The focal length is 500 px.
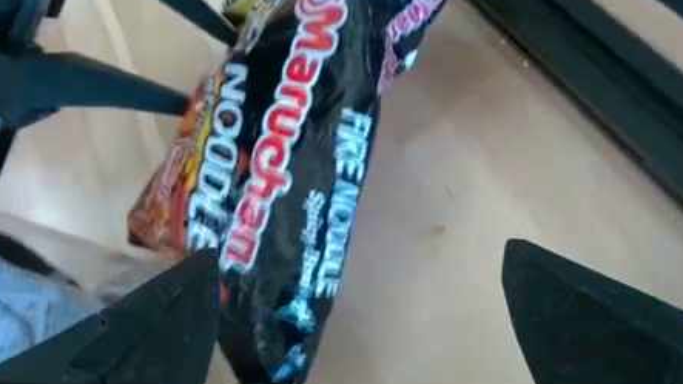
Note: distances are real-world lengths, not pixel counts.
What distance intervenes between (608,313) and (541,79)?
0.100 meters

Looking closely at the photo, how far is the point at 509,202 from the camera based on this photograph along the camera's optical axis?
15.2 cm

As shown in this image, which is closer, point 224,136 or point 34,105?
point 224,136

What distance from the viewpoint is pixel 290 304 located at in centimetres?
15.0

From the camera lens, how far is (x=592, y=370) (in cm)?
8.0

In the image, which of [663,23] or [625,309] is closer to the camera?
[625,309]

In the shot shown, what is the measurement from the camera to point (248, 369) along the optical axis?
0.154 m

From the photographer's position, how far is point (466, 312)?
0.149 meters

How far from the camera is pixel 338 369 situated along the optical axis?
16.5cm

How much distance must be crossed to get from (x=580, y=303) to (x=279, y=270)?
89 mm

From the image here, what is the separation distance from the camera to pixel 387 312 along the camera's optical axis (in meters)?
0.162

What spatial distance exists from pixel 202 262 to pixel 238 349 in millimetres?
68

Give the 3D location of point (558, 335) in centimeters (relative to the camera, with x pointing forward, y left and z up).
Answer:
(8.8, -3.7, -2.5)

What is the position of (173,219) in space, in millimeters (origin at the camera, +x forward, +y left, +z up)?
(167, 58, -9)

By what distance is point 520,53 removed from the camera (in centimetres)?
16.4

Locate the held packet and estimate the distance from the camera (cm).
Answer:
(293, 159), 14.7 cm

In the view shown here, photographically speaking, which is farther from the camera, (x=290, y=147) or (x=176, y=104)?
(x=176, y=104)

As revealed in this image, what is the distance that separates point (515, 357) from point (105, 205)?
210mm
